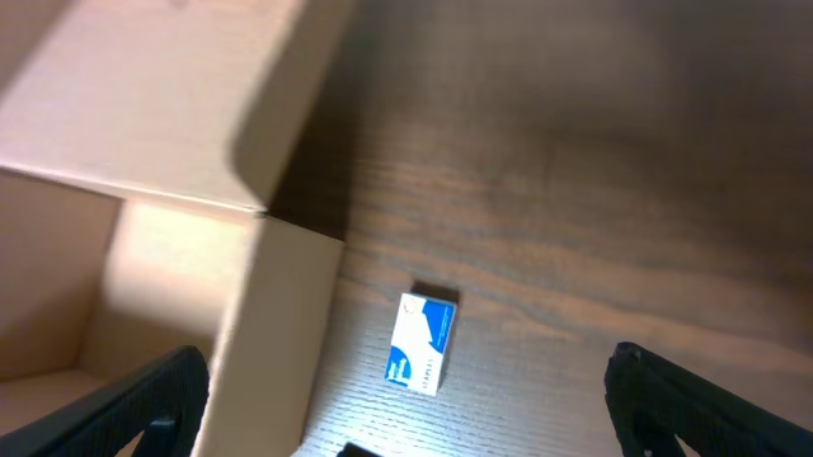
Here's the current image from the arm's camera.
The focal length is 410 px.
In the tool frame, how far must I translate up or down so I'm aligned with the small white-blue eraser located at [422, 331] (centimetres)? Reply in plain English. For the arm to point straight at the small white-blue eraser located at [422, 331], its up/down shift in the end effector's frame is 8.0 centimetres down.
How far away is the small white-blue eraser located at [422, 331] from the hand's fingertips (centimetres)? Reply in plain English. Measured at the fingertips, my distance to the small white-blue eraser located at [422, 331] is 14.1 centimetres.
